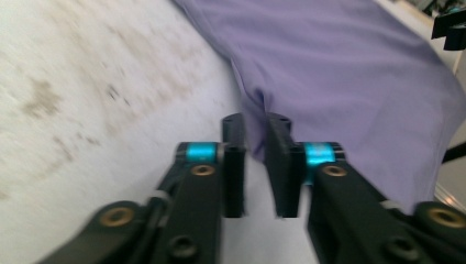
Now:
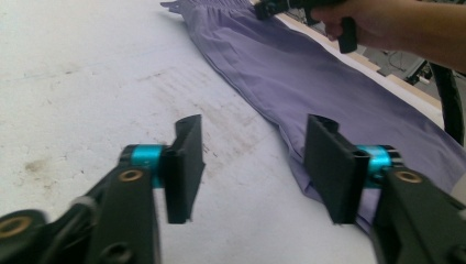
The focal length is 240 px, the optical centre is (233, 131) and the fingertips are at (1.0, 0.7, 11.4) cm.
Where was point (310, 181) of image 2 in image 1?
[262, 141]
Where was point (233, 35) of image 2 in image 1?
out of view
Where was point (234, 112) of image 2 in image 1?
[171, 42]
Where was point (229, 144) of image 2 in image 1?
[152, 86]
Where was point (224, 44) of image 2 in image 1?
out of view
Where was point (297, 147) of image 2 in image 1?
[250, 89]
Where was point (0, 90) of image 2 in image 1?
out of view
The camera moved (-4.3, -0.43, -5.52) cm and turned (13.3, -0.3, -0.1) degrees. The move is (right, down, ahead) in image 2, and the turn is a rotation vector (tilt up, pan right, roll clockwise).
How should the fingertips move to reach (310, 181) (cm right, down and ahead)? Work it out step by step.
In image 1: (262, 141)
Lens distortion: small
Without the rotation = (262, 141) rotated by (-13.3, 0.3, 0.1) degrees = (264, 198)
Shift in x = 264 − 310 = -46 px
Pixels from centre = 264 − 233 = 31 px
Depth = (focal length × move right − pixels from centre × move ahead) / shift = (240 × (-4.3) − 31 × (-5.52)) / (-46) = (-1032 − (-171.12)) / (-46) = -860.88 / (-46) = 18.7 cm
Right of the camera = (x − centre x) × depth / focal length = (310 − 233) × 18.7 / 240 = 6.0 cm
Down from the camera = (y − centre y) × depth / focal length = (181 − 131) × 18.7 / 240 = 3.9 cm
Offset = (right, down, depth) − fingertips = (6.0, 3.9, 18.7) − (1.0, 0.7, 11.4) = (5.0, 3.2, 7.3) cm
Would closing now pinch that exact spot? no
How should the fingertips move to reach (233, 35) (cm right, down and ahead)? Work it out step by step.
In image 1: out of view, so can't triangulate
Estimated depth ≈ 32.5 cm
Right of the camera = (x − centre x) × depth / focal length = (233 − 233) × 32.5 / 240 = 0.0 cm
Down from the camera = (y − centre y) × depth / focal length = (35 − 131) × 32.5 / 240 = -13.0 cm
Offset = (right, down, depth) − fingertips = (0.0, -13.0, 32.5) − (1.0, 0.7, 11.4) = (-1.0, -13.7, 21.1) cm
Would closing now pinch that exact spot? no
